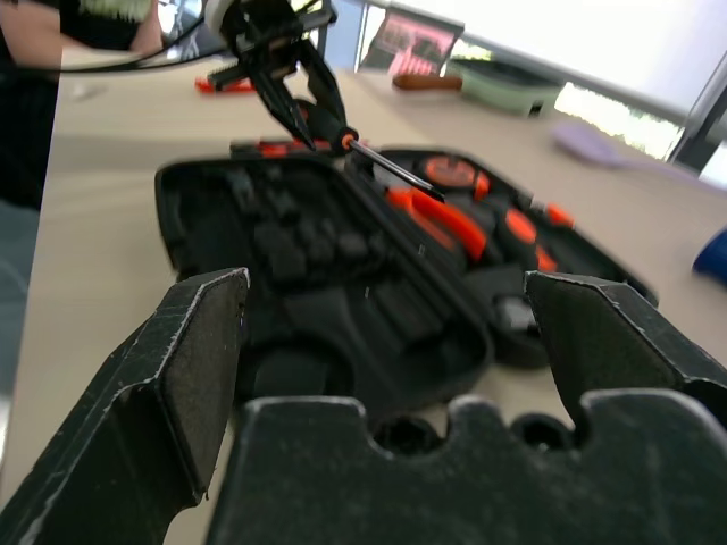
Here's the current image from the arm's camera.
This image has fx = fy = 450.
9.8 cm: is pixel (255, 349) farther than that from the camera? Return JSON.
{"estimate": true}
